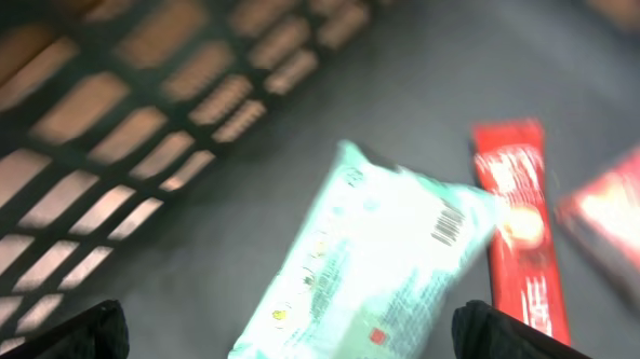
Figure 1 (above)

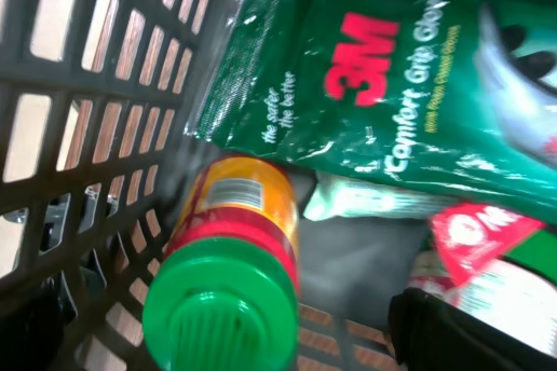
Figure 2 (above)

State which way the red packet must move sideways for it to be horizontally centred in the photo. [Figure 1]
left
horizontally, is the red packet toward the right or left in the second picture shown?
right
